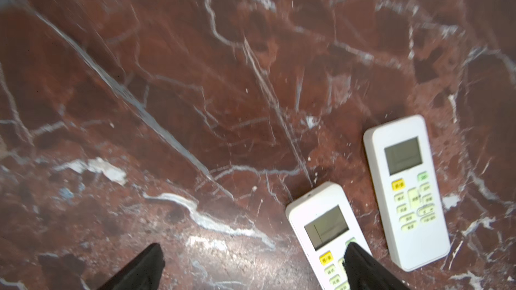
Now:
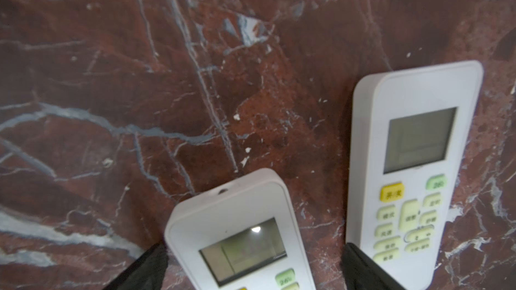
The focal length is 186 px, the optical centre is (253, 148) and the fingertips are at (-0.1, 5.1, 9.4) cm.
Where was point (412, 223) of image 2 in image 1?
[417, 202]
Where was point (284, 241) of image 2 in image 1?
[346, 220]
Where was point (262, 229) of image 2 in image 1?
[333, 213]
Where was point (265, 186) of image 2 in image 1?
[331, 188]
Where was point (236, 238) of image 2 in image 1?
[321, 219]
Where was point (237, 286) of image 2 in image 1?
[325, 250]
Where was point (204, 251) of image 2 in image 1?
[306, 227]
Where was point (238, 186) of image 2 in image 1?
[316, 191]
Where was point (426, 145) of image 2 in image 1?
[409, 157]
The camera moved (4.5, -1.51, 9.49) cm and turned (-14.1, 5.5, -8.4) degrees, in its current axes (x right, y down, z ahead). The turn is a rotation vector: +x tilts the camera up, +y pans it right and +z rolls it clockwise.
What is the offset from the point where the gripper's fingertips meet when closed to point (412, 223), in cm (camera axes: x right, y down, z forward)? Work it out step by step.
Match in image 1: (417, 202)
Lens distortion: small
Without the rotation = (417, 202) rotated by (14.1, -5.5, 8.4) degrees = (376, 172)
Parallax in y = 172 − 223 = -51 px
Pixels from centre = 172 − 148 = 24 px
Depth = (focal length × move down − pixels from centre × move ahead) ÷ parallax = (186 × (-1.51) − 24 × 9.49) ÷ (-51) = (-280.86 − 227.76) ÷ (-51) = -508.62 ÷ (-51) = 10.0 cm
Right of the camera ≈ 8.6 cm
Down from the camera ≈ 3.7 cm
From the fingertips = (right, down, depth) − fingertips = (8.6, 3.7, 10.0) − (-0.1, 5.1, 9.4) = (8.7, -1.4, 0.6) cm
Between the fingers? no
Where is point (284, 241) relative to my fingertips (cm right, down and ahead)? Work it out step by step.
Match in image 1: (346, 220)
Lens distortion: small
Without the rotation = (346, 220) rotated by (14.1, -5.5, 8.4) degrees = (312, 179)
Parallax in y = 179 − 241 = -62 px
Pixels from centre = 179 − 148 = 31 px
Depth = (focal length × move down − pixels from centre × move ahead) ÷ parallax = (186 × (-1.51) − 31 × 9.49) ÷ (-62) = (-280.86 − 294.19) ÷ (-62) = -575.05 ÷ (-62) = 9.3 cm
Right of the camera ≈ 1.6 cm
Down from the camera ≈ 4.3 cm
From the fingertips = (right, down, depth) − fingertips = (1.6, 4.3, 9.3) − (-0.1, 5.1, 9.4) = (1.7, -0.8, -0.1) cm
Between the fingers? yes
